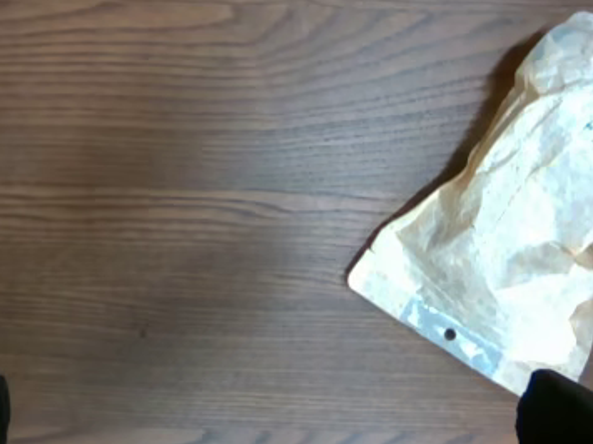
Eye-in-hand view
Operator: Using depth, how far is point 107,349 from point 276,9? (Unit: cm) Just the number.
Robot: 25.4
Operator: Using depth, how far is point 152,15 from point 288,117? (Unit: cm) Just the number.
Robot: 11.2
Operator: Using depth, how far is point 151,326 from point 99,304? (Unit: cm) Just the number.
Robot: 3.8
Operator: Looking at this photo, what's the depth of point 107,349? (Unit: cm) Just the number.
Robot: 35.9
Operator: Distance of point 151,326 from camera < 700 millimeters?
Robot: yep
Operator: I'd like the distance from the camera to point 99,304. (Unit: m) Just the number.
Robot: 0.356
